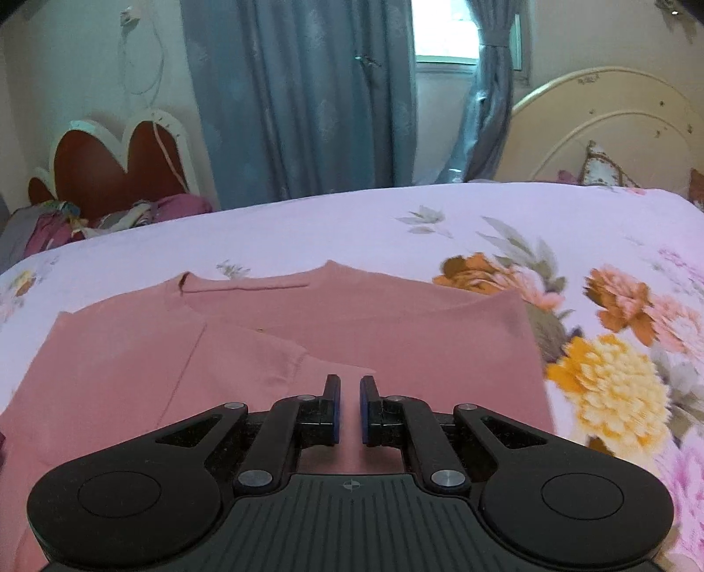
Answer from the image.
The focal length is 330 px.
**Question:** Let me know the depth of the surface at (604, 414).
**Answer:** 16.9 cm

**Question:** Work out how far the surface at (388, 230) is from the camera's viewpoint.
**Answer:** 36.0 cm

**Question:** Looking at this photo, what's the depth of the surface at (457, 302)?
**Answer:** 26.1 cm

